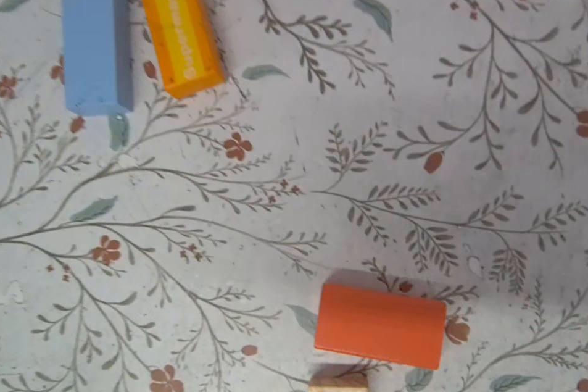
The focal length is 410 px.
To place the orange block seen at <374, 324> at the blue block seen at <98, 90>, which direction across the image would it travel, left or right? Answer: Left.
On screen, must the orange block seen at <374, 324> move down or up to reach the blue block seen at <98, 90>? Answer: Up.
